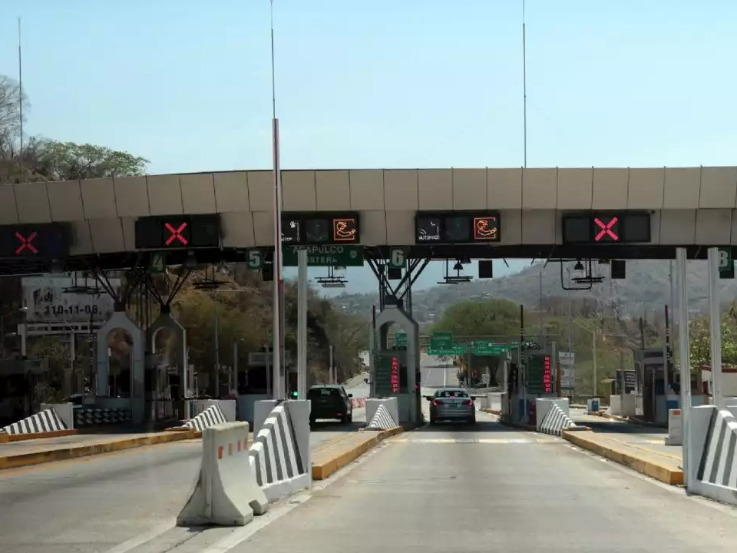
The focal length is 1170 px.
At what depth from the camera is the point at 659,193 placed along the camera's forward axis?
117ft

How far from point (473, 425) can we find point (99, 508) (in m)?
33.0

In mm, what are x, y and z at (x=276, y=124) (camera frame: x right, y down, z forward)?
(-1255, -2073, 15948)

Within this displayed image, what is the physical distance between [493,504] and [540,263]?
139 feet

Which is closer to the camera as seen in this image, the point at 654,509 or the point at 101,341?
the point at 654,509

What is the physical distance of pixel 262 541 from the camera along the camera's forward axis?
9.84 metres

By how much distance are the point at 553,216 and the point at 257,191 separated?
9.21 meters

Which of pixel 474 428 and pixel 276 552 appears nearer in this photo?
pixel 276 552

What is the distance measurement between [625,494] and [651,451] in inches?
292

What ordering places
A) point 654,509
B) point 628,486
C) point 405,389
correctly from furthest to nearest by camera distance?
point 405,389
point 628,486
point 654,509

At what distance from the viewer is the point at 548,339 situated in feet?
195

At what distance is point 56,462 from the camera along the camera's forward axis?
2095 centimetres

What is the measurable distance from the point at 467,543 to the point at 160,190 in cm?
2778

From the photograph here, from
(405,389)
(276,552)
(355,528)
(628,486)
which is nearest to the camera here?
(276,552)

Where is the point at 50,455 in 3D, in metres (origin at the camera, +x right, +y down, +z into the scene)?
(-5.88, 3.30, 21.44)

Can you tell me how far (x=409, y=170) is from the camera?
3595 centimetres

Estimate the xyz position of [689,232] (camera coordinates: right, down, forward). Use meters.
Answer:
(9.93, -1.37, 36.51)

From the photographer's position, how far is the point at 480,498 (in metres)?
13.9

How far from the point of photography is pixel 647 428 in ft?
131

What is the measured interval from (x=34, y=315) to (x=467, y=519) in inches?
2729

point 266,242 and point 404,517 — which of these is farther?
point 266,242

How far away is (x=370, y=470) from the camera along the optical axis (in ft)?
62.0

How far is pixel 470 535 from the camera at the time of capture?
33.9ft
